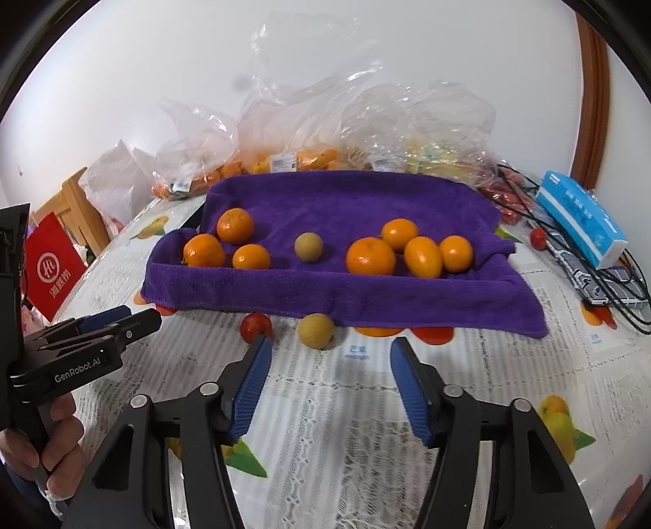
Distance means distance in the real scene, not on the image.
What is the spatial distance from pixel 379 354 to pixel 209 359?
0.129 meters

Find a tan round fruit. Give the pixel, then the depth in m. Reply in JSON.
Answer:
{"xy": [308, 247], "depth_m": 0.223}

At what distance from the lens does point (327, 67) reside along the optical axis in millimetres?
339

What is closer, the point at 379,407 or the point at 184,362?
the point at 379,407

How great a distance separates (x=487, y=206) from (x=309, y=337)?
0.276 meters

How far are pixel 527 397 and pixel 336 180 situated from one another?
0.324 m

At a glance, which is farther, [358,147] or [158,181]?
[158,181]

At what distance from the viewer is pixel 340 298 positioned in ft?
0.584

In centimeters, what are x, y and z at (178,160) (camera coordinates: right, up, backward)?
(-26.0, 19.9, -33.7)

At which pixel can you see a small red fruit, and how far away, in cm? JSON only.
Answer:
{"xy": [256, 327], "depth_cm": 16.8}

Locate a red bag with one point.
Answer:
(50, 265)

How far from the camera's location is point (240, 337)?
185 millimetres

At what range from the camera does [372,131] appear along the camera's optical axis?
29.9 cm

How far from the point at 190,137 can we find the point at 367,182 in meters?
0.280

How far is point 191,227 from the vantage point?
10.38 inches

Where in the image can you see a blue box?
[581,216]

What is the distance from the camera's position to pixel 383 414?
13.7 centimetres

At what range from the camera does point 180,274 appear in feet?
0.626

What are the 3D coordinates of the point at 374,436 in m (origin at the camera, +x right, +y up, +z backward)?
(0.027, -0.095, -0.127)

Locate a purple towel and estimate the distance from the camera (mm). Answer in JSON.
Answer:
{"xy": [346, 198], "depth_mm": 324}

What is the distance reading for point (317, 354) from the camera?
0.566 ft

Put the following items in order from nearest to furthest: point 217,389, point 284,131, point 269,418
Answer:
point 217,389 < point 269,418 < point 284,131
